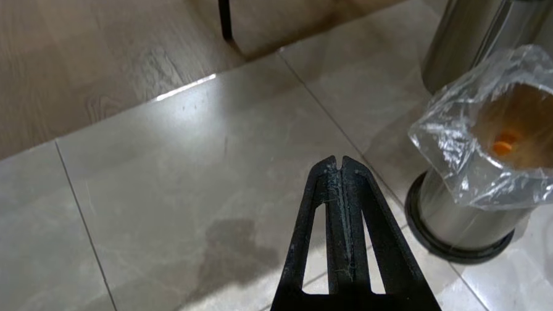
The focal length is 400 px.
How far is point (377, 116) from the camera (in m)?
1.02
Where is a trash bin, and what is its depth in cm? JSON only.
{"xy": [503, 134], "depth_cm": 75.1}
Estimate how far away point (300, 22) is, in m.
1.21
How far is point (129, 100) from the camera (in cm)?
103.3
